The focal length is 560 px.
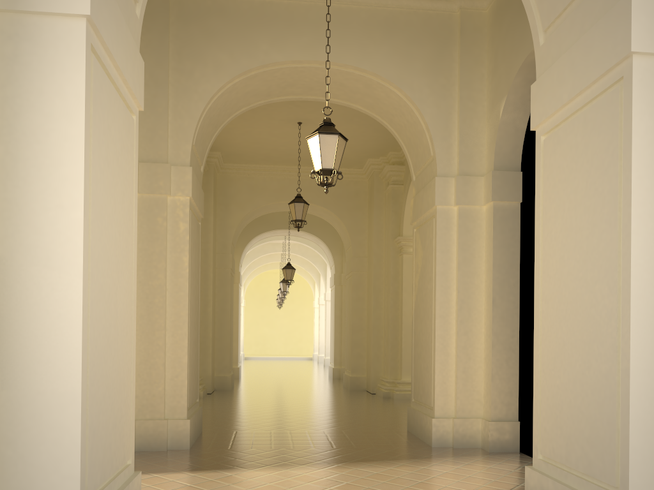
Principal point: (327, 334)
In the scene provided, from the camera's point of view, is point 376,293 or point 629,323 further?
point 376,293

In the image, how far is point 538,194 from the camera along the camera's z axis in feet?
16.9

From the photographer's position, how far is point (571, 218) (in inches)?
180

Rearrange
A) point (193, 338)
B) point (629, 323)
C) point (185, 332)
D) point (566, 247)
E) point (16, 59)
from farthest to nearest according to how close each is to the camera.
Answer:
point (193, 338) > point (185, 332) > point (566, 247) > point (629, 323) > point (16, 59)

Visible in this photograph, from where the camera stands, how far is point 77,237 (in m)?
3.45

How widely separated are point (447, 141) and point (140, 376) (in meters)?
5.60

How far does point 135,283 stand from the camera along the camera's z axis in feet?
15.7

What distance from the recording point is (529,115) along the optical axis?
7.77m

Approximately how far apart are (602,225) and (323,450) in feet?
16.2

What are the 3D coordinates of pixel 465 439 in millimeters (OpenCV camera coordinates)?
(2027, 1552, 8198)

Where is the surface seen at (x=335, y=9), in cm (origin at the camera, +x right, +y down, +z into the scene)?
(13, -473, 816)

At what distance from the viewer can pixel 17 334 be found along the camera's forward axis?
341 cm

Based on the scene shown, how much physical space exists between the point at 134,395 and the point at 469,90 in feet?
21.5

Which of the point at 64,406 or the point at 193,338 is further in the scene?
the point at 193,338

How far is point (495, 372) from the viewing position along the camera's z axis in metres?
7.97

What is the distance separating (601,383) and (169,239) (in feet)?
19.5

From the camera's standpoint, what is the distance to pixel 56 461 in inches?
135

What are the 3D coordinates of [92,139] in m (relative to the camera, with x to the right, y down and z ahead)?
(-1.51, -1.26, 3.60)

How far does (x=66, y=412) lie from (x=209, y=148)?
6827mm

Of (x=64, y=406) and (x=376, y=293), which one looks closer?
(x=64, y=406)

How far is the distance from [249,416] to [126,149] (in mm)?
7420

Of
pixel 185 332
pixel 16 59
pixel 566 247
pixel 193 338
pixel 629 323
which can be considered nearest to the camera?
pixel 16 59

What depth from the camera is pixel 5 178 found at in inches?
134
